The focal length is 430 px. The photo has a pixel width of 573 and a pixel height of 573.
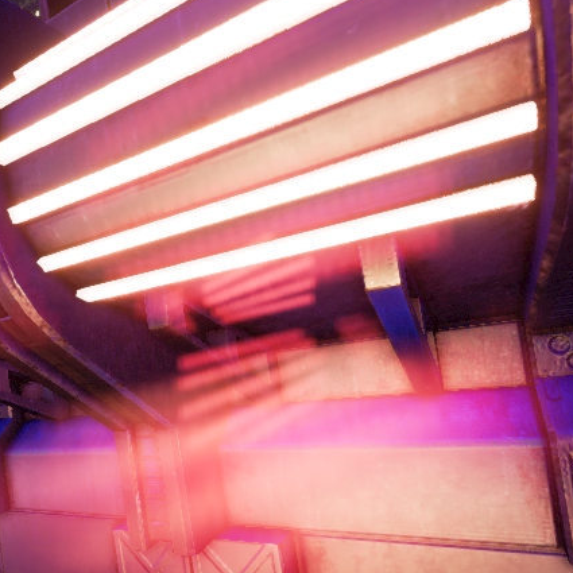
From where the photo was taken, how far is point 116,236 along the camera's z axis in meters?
1.08

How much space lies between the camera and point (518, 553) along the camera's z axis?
141cm

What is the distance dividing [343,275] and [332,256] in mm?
125

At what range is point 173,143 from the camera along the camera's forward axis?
0.94 metres

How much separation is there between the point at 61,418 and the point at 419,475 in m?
1.94

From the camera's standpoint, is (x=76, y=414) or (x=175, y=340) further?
(x=76, y=414)

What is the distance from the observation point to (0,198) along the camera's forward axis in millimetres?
1130

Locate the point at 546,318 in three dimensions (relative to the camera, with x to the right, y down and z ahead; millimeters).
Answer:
(781, 106, 1363)

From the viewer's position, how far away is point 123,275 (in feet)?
4.01

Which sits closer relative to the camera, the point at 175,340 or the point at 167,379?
the point at 175,340

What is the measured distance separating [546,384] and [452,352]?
317 mm

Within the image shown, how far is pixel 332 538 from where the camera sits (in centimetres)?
164

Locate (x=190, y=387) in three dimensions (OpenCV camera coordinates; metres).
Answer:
(-0.40, 0.42, 1.74)

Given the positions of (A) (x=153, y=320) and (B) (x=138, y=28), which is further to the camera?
(A) (x=153, y=320)

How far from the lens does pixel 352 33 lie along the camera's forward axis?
816 millimetres

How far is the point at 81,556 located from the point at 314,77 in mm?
2533

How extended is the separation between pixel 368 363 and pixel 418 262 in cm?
70

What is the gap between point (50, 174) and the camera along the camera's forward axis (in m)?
1.10

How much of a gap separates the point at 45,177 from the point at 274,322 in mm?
877

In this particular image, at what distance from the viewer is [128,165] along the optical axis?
99 cm

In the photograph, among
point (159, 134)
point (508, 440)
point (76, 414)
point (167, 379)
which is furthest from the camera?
point (76, 414)

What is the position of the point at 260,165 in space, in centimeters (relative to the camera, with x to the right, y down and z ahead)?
(-6, -25, 92)

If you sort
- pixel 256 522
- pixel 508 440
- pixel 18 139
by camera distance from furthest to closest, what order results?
pixel 256 522
pixel 508 440
pixel 18 139
